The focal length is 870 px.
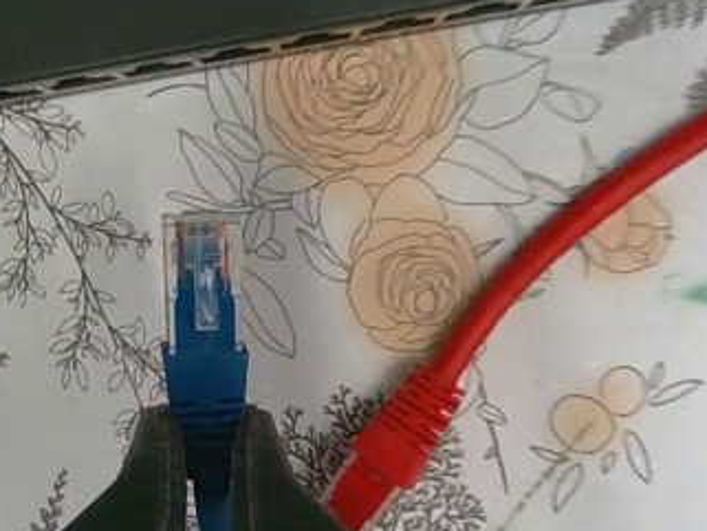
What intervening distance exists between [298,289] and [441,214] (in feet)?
0.103

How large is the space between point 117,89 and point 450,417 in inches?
3.63

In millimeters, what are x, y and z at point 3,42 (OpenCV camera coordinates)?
(-60, -39, 145)

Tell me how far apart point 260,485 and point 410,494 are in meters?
0.080

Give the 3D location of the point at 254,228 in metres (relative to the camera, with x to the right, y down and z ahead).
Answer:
(-0.020, -0.007, 0.173)

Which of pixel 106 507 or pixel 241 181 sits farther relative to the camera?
pixel 241 181

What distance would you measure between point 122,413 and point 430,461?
6.4cm

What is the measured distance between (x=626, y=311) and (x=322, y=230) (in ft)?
0.198

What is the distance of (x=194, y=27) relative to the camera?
0.145 metres

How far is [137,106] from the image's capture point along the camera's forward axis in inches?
6.72

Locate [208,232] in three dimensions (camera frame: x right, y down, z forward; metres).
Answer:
(-0.022, -0.005, 0.131)

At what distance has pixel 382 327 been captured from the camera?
0.175 metres

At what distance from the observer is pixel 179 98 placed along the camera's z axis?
170 mm

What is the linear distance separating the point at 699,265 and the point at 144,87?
4.41 inches

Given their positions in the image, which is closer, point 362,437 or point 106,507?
point 106,507

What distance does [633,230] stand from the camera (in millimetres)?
174

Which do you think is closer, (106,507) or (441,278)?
(106,507)

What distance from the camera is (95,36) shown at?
5.70 inches

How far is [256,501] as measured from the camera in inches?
3.87

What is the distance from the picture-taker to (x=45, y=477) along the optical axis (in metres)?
0.177

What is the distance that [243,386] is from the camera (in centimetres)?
13.5
